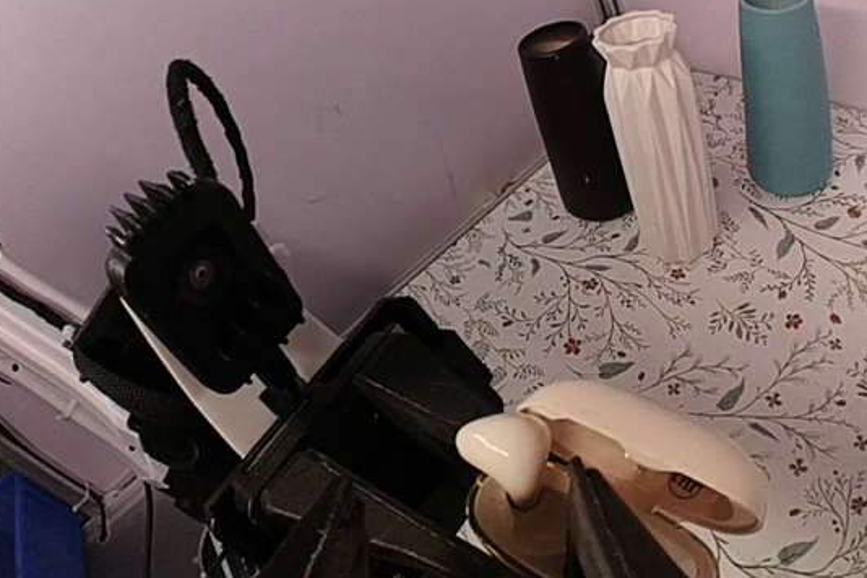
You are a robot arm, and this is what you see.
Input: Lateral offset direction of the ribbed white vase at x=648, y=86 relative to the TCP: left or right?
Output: right
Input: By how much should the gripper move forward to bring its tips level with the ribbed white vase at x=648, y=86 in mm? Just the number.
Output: 343
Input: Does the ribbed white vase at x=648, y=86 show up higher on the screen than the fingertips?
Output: yes
